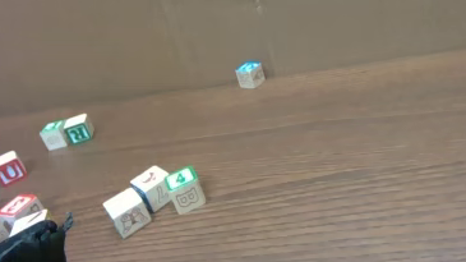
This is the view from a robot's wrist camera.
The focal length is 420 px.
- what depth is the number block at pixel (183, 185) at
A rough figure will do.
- ~40 centimeters.
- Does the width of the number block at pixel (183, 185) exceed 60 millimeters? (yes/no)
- No.
